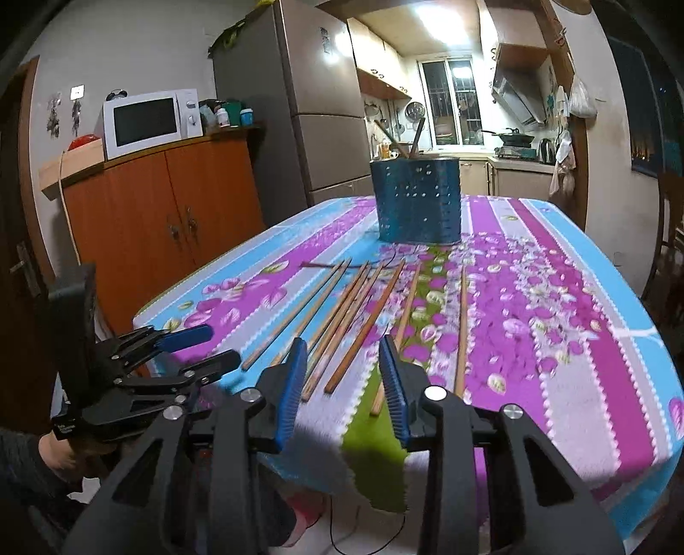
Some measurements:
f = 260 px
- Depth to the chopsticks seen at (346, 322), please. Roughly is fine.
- 261 mm
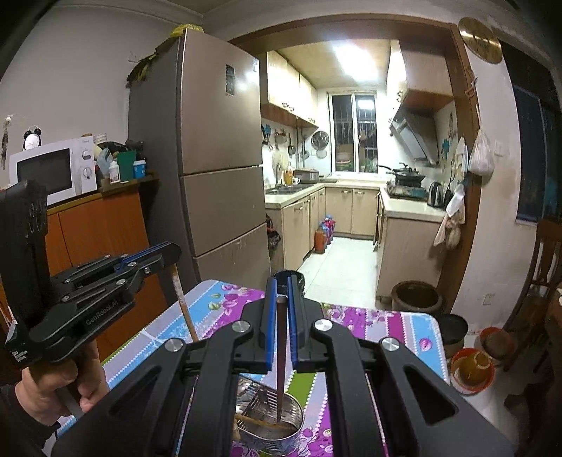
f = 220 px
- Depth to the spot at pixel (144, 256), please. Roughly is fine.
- 147 mm
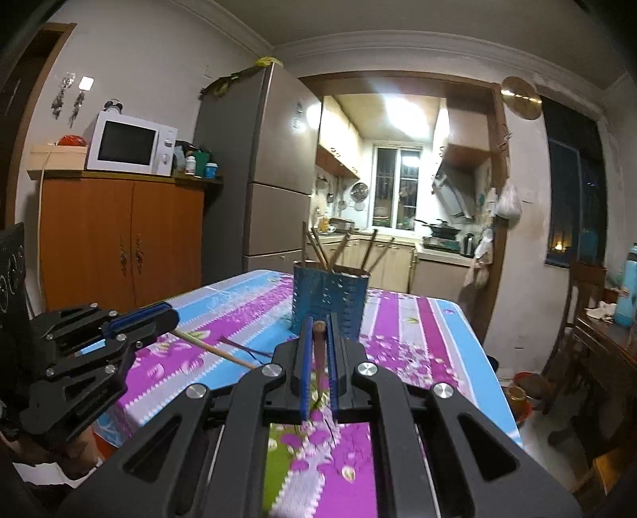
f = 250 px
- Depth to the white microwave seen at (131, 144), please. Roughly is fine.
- 682 mm
